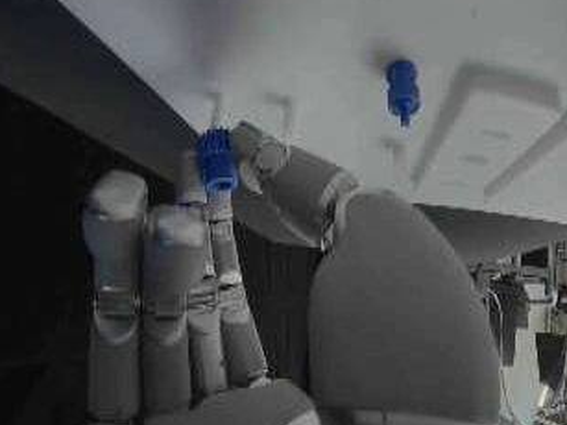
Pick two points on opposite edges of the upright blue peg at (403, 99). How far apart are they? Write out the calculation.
Actual span: about 2.3 cm
Edges: (400, 59), (406, 125)
Span in the image = sqrt((406 - 400)^2 + (125 - 59)^2) = 66 px
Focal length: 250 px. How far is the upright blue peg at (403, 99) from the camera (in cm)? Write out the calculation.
Depth = focal length * actual span / span in the image = 250 * 2.3 / 66 = 8.7 cm
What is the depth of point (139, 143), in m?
0.212
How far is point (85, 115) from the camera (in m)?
0.166
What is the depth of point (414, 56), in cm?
8.1
